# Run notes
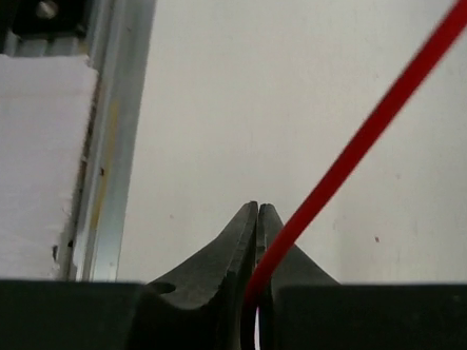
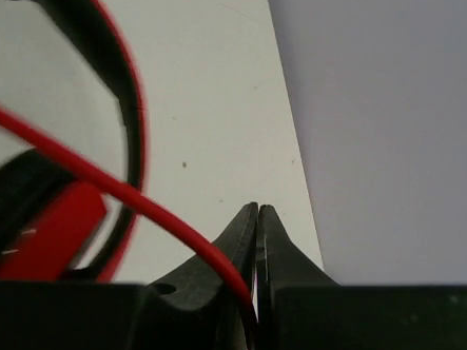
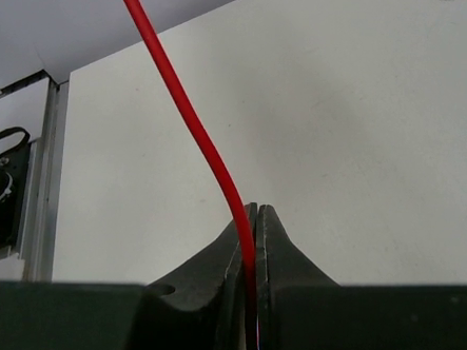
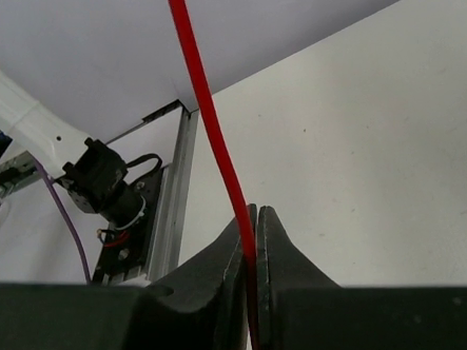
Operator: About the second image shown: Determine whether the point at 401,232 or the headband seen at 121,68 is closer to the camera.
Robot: The headband seen at 121,68.
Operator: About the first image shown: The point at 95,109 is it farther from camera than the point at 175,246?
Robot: Yes.
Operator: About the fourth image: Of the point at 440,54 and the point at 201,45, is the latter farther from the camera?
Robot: Yes.
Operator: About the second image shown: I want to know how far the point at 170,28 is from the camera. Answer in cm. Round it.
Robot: 48 cm.
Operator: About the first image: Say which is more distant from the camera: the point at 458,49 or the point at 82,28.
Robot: The point at 82,28.
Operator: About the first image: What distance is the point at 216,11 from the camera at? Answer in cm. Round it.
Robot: 36 cm.
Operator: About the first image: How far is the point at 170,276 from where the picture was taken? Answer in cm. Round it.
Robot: 9 cm.
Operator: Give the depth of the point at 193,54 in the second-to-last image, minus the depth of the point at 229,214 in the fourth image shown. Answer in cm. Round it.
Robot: 15 cm.
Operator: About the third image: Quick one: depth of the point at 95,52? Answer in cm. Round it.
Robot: 86 cm.
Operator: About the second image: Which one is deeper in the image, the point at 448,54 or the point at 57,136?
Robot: The point at 448,54.
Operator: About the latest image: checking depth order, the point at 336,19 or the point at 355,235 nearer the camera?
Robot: The point at 355,235.
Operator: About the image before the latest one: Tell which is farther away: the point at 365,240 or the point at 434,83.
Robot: The point at 434,83.
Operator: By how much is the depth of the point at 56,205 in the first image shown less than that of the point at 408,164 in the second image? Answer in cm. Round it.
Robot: 21 cm.
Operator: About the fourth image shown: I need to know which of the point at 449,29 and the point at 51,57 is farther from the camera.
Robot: The point at 51,57.
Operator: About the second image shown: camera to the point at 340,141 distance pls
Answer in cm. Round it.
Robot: 60 cm.
